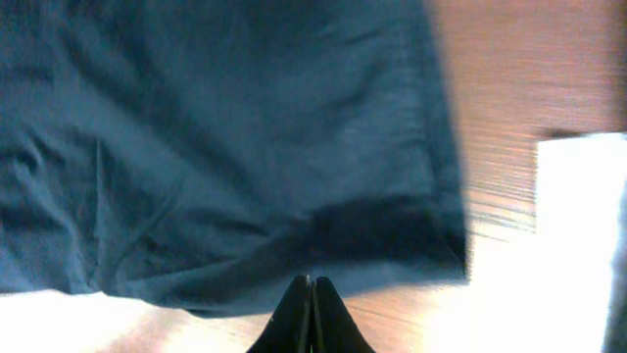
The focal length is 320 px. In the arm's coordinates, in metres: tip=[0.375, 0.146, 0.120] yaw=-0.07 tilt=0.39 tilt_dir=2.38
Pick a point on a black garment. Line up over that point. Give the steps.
Black garment: pixel (229, 160)
Where the gripper would land: (370, 193)
Gap right in the picture ≈ -0.109 m
Gap up in the picture ≈ 0.017 m
Picture right, in the arm's axes = (cos(yaw), sin(yaw)) = (cos(-0.07), sin(-0.07)) = (0.998, -0.070)
Picture up, in the arm's axes = (-sin(yaw), cos(yaw)) = (0.070, 0.998)
Move = gap right · picture right + gap up · picture up = -0.109 · (0.998, -0.070) + 0.017 · (0.070, 0.998) = (-0.108, 0.025) m
New position = tip + move = (0.375, 0.146) + (-0.108, 0.025) = (0.267, 0.171) m
Length of the move = √((-0.108)² + 0.025²) = 0.111 m
Lined up before the move (within 0.02 m)? 0.111 ≥ 0.02, so no
